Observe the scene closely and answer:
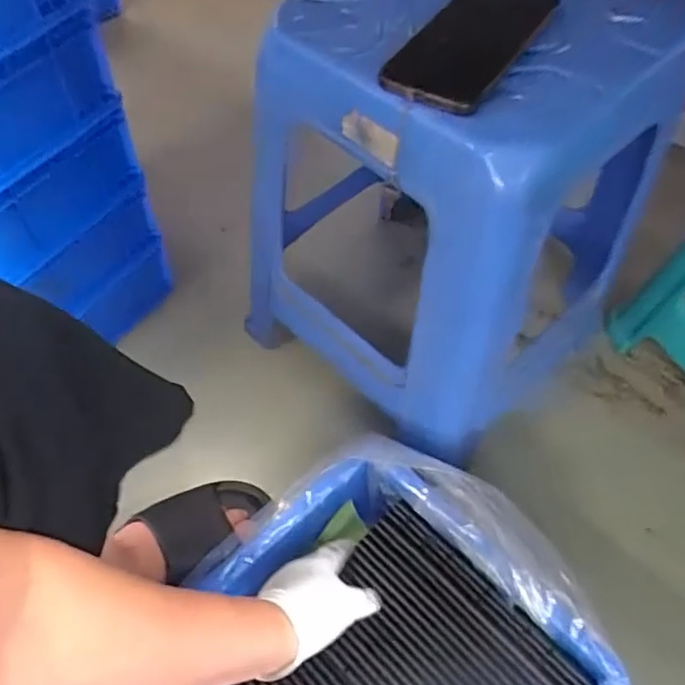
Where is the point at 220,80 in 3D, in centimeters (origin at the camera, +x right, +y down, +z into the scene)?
(-28.0, -59.6, 138.6)

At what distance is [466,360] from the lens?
600mm

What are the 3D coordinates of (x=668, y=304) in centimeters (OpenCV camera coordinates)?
(36.9, -4.3, 72.4)

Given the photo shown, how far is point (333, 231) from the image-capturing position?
37.61 inches

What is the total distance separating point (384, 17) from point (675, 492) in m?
0.632

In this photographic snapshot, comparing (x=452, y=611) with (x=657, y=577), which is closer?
(x=452, y=611)

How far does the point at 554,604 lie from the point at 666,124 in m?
0.420

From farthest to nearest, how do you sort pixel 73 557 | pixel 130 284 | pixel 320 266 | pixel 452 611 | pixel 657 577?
pixel 320 266 → pixel 130 284 → pixel 657 577 → pixel 452 611 → pixel 73 557

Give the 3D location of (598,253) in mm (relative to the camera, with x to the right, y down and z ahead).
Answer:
(288, -100, 717)

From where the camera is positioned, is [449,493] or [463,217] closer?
[463,217]

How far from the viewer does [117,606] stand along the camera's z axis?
325 mm

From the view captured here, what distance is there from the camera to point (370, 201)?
0.923m

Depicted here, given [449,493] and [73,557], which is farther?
[449,493]

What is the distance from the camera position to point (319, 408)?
31.32 inches

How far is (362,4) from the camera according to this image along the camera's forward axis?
1.664ft

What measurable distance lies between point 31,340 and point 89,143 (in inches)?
15.42

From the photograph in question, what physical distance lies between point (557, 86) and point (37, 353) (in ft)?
1.301

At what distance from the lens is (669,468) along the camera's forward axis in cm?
76.9

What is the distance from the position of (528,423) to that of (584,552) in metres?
0.164

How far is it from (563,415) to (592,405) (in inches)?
1.43

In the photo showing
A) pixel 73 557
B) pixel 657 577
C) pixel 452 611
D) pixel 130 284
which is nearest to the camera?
pixel 73 557

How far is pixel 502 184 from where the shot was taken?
1.477ft

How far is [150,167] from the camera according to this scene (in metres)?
1.038
